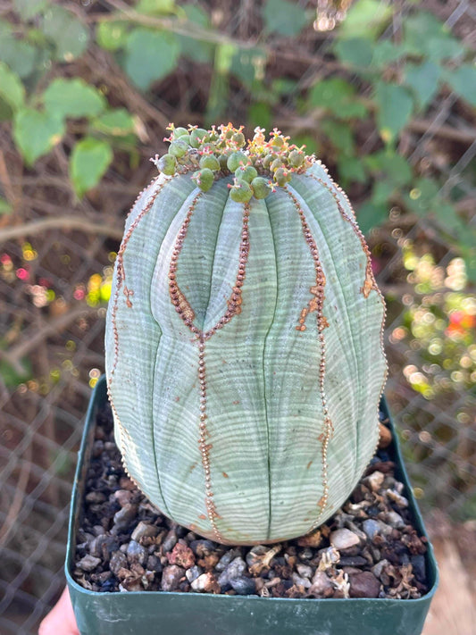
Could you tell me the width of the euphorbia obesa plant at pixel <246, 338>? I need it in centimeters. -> approx. 7.0 cm
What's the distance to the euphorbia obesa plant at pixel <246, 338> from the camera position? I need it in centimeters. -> approx. 22.1 cm
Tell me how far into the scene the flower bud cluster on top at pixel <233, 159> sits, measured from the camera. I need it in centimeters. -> approx. 22.2 cm
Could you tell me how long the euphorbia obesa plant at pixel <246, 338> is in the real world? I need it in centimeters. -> approx. 10.6 cm
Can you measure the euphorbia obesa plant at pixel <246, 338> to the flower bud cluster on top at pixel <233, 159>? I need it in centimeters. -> approx. 4.4 cm
